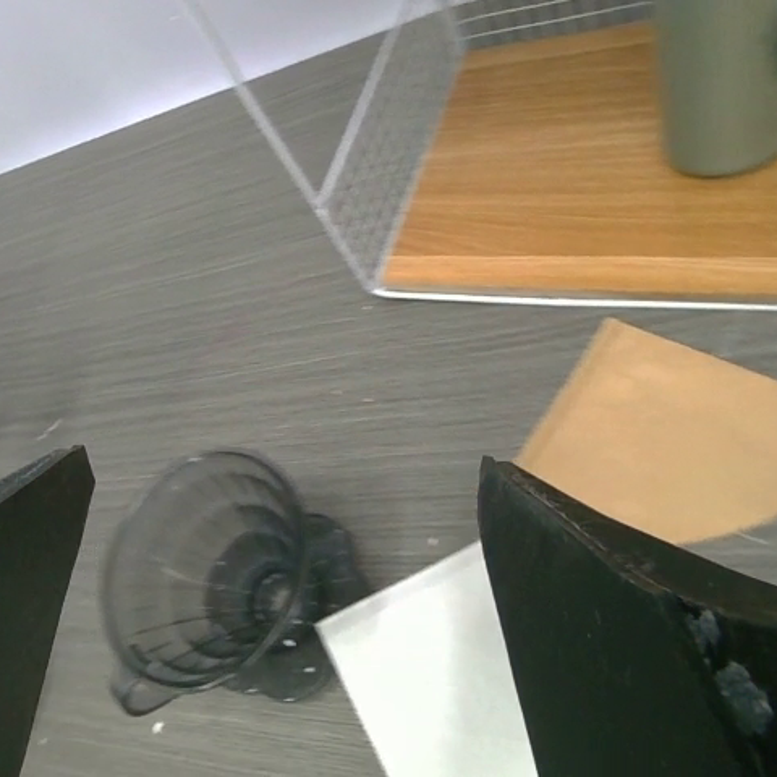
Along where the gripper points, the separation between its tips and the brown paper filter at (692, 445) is 0.091 m.
